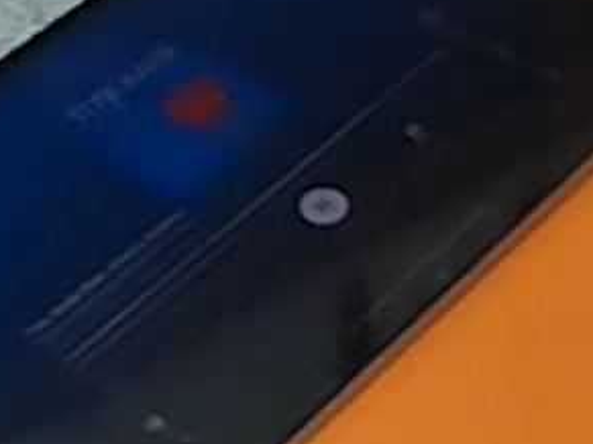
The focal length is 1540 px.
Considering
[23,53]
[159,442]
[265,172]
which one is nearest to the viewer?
[159,442]

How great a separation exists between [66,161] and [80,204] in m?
0.019

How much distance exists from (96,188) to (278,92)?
0.064m

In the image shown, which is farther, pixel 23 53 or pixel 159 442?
pixel 23 53

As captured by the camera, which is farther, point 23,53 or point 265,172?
point 23,53

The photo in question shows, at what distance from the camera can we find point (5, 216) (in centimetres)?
42.9

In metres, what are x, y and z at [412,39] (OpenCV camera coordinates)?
(0.035, -0.056, 0.474)

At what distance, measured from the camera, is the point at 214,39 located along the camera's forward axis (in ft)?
1.575

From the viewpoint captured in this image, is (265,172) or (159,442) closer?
(159,442)

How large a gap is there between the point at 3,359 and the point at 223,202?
7.7 centimetres

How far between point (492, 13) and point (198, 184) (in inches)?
4.35

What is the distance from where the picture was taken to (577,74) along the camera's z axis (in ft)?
1.506

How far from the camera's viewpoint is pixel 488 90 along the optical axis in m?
0.457

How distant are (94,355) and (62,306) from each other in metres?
0.019

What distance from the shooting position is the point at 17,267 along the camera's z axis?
16.38 inches

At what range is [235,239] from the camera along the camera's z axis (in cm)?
42.3

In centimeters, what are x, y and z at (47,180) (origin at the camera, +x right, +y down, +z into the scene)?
(-7.1, -1.2, 43.8)

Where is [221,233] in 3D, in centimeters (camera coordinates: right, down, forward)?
(-2.1, 0.3, 42.4)

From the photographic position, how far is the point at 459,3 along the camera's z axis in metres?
0.481

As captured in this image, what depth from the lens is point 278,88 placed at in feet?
1.517

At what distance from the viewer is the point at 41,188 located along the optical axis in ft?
1.427

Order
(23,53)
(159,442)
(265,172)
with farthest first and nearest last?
(23,53) → (265,172) → (159,442)

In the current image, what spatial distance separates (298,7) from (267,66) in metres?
0.030
